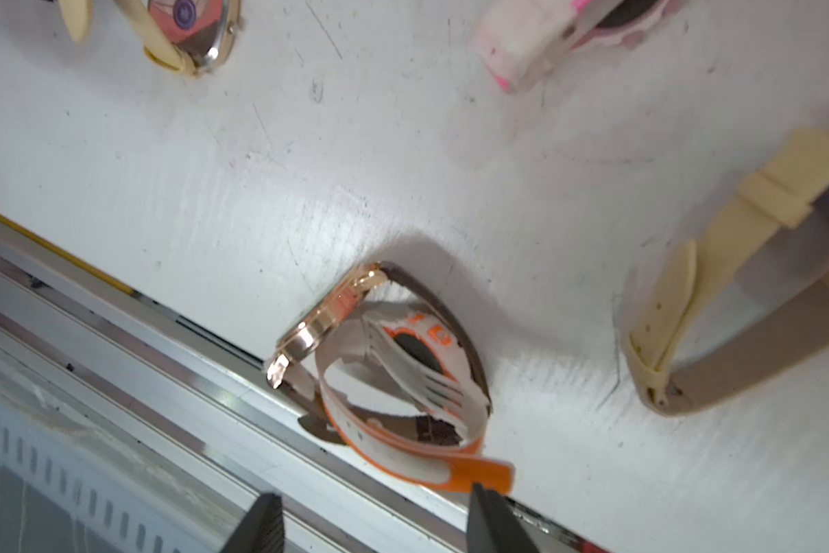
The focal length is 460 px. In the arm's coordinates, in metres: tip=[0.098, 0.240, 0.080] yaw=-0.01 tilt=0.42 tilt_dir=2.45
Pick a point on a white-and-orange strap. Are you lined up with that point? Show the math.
White-and-orange strap: at (388, 371)
Spot straight below the gripper: (441, 397)
Error right in the image ≈ -0.018 m
Error up in the image ≈ 0.005 m
Image right, in the arm's axes = (cos(yaw), sin(yaw)) = (cos(-0.01), sin(-0.01)) = (1.000, -0.010)
Image up, in the arm's axes = (-sin(yaw), cos(yaw)) = (0.010, 1.000)
Move = error right × image right + error up × image up = -0.018 × (1.000, -0.010) + 0.005 × (0.010, 1.000) = (-0.018, 0.005) m
New position = tip + move = (0.098, 0.240) + (-0.018, 0.005) = (0.080, 0.245) m
Distance to move = √((-0.018)² + 0.005²) = 0.019 m
Lined up (within 0.02 m)? 0.019 < 0.02, so yes
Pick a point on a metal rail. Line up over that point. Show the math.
Metal rail: at (101, 306)
Spot straight below the gripper: (441, 397)
Error right in the image ≈ -0.167 m
Error up in the image ≈ 0.002 m
Image right, in the arm's axes = (cos(yaw), sin(yaw)) = (cos(-0.01), sin(-0.01)) = (1.000, -0.010)
Image up, in the arm's axes = (-sin(yaw), cos(yaw)) = (0.010, 1.000)
Move = error right × image right + error up × image up = -0.167 × (1.000, -0.010) + 0.002 × (0.010, 1.000) = (-0.167, 0.004) m
New position = tip + move = (0.098, 0.240) + (-0.167, 0.004) = (-0.069, 0.244) m
Distance to move = √((-0.167)² + 0.004²) = 0.167 m
Lined up before moving (within 0.02 m)? 0.167 ≥ 0.02, so no
